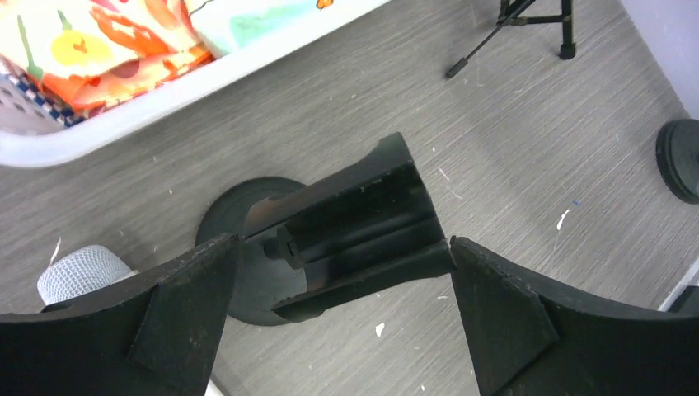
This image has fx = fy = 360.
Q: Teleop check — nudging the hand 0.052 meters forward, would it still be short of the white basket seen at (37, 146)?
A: No
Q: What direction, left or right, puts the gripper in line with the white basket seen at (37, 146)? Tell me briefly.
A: The lateral correction needed for the white basket seen at (37, 146) is to the left.
